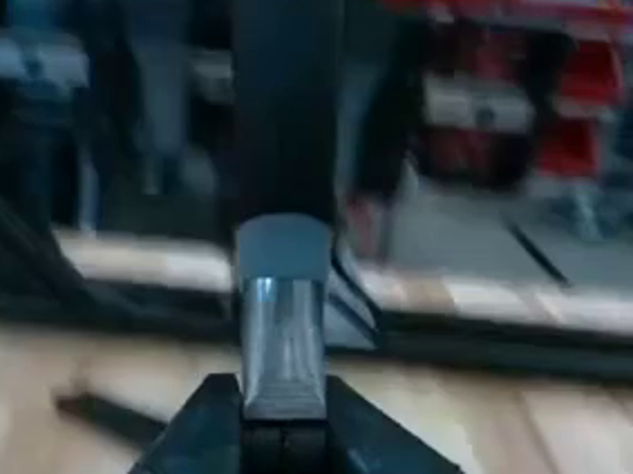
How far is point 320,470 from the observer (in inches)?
3.35

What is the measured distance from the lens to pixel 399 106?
21.7 cm

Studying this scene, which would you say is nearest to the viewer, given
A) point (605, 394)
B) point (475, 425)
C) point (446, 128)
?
point (446, 128)

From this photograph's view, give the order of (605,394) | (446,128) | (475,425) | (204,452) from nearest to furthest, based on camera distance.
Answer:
(204,452)
(446,128)
(475,425)
(605,394)

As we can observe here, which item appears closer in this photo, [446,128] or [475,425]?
[446,128]

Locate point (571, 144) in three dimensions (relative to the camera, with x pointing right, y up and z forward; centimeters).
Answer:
(114.4, 41.8, 354.9)

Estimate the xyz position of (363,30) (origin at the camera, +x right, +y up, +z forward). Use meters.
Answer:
(0.012, 0.057, 0.206)

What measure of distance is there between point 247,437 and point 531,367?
50.8 centimetres

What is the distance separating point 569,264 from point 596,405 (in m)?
2.767

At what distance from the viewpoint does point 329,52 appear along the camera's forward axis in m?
0.098

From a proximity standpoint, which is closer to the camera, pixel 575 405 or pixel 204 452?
pixel 204 452

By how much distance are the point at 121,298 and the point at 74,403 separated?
11.4 cm

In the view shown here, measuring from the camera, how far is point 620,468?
0.479 meters

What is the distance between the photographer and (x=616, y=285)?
303.2 cm

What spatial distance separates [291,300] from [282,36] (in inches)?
1.37

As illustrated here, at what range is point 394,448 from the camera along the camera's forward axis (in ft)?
0.262

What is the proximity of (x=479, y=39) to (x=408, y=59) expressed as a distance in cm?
3.0

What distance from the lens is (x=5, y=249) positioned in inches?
19.51

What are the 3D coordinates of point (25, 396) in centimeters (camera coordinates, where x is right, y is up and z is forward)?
(-18.9, -10.4, 44.2)

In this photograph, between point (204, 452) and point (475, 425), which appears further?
point (475, 425)

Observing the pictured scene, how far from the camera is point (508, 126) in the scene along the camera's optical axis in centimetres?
23.7

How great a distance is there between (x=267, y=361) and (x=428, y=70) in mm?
151

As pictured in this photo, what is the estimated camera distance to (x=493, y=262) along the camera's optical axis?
10.154 ft
